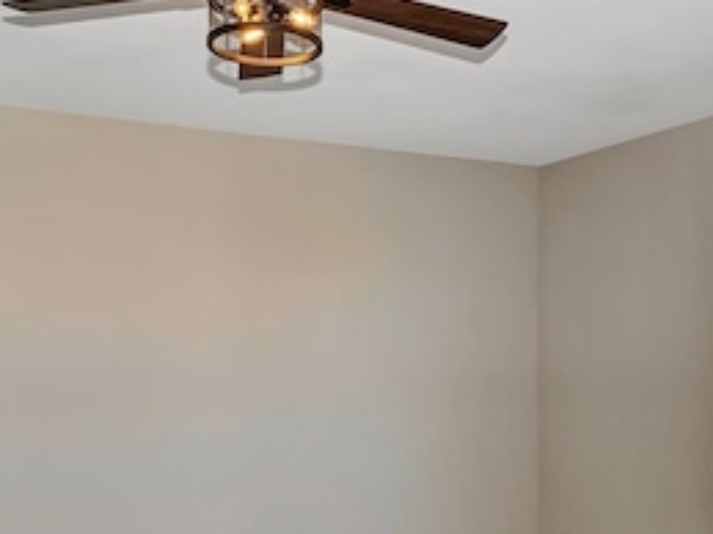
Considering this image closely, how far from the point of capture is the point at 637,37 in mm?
3303

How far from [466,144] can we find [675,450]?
188 centimetres

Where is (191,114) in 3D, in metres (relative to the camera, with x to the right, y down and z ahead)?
(-0.75, -0.68, 4.39)

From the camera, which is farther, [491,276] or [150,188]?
[491,276]

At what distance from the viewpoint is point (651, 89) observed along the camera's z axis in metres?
3.90

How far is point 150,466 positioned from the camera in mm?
4401

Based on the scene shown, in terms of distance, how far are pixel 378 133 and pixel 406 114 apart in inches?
15.4

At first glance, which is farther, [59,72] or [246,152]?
[246,152]

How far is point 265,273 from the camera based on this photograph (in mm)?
4749

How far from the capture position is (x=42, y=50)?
3529 millimetres

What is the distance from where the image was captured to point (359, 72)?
3745 mm

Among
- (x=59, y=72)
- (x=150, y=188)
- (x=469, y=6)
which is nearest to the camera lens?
(x=469, y=6)

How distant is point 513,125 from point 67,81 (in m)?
2.02

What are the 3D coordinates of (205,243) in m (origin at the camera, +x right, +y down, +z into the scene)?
(-0.73, -0.10, 4.62)

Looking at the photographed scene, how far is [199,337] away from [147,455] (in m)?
0.62

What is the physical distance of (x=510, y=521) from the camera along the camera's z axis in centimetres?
522

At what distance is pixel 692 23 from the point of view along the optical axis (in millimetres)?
3169

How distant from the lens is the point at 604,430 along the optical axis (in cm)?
484

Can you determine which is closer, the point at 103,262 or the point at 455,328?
the point at 103,262

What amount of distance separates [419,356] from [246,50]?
3010 millimetres

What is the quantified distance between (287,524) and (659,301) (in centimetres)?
216

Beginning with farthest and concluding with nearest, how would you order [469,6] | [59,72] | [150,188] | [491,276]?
[491,276], [150,188], [59,72], [469,6]

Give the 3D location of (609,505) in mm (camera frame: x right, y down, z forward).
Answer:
(1331, 1250, 4762)
